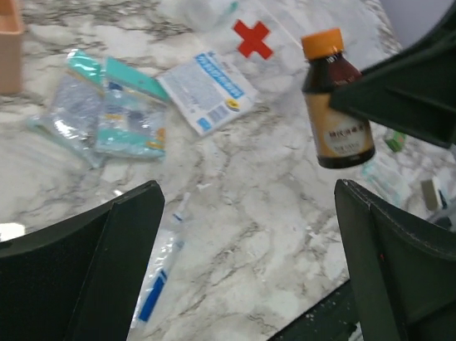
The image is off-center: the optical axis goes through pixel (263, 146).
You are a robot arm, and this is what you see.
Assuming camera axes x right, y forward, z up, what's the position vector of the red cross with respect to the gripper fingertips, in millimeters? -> (-4, 238, 150)
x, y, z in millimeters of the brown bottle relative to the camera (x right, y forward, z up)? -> (55, 230, 6)
